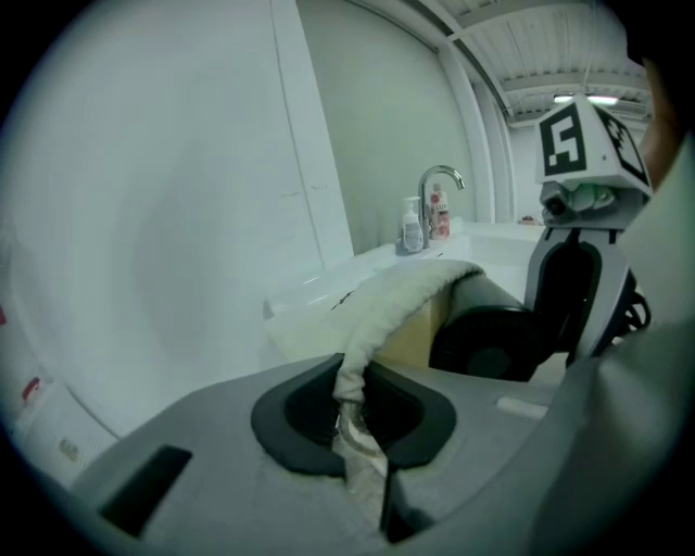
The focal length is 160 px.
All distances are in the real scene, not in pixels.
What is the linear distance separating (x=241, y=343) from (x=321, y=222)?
0.348 metres

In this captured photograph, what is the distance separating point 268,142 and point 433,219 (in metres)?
0.586

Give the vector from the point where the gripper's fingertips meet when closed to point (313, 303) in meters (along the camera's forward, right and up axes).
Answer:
(0.236, -0.084, -0.007)

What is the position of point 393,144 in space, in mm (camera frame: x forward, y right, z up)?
(638, 213, 617)

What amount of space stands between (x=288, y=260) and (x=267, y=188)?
16.2 cm

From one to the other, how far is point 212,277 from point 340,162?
545 mm

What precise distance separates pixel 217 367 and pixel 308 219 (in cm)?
42.1

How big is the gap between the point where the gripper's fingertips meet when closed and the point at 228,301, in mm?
325

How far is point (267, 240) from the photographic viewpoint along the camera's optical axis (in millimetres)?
324

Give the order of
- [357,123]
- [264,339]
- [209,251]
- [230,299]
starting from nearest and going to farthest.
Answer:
[209,251], [230,299], [264,339], [357,123]

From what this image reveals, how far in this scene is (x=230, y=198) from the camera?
0.266 metres

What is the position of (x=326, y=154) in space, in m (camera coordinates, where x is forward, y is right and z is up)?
(0.350, -0.055, 0.299)

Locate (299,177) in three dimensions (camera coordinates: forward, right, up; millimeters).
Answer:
(329, -111, 221)

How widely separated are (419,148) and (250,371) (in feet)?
4.001

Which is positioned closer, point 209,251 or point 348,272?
point 209,251

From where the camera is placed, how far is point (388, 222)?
2.270ft

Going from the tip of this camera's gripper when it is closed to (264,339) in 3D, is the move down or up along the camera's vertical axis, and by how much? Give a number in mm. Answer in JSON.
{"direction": "down", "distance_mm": 101}

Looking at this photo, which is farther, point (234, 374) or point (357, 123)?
point (357, 123)

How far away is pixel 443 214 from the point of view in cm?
55.6

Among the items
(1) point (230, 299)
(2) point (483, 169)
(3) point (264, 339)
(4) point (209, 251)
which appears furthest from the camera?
(2) point (483, 169)

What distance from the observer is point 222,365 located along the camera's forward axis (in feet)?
1.008

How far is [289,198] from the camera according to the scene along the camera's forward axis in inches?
12.97

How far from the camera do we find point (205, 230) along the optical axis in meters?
0.254

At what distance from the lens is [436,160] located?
0.829 metres

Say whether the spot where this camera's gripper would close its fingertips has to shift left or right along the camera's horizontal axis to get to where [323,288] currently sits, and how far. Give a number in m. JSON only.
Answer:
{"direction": "left", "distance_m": 0.067}

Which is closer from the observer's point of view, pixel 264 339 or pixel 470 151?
pixel 264 339

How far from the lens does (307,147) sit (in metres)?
0.322
